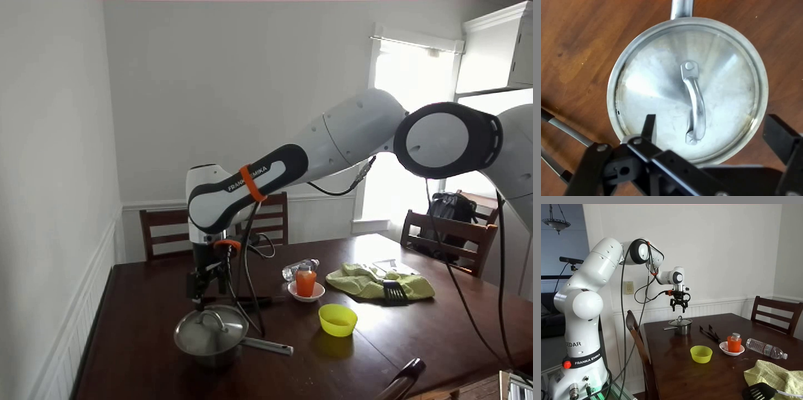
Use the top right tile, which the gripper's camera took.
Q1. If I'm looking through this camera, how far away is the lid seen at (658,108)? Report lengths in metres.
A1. 0.231 m

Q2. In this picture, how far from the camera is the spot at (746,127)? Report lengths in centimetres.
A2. 25.0 cm

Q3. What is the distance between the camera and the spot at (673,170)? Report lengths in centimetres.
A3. 8.5 cm

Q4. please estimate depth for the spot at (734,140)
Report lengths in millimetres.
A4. 254 mm

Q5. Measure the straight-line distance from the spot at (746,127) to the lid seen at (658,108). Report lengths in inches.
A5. 4.5 in

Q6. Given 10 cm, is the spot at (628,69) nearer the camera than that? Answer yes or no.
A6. No

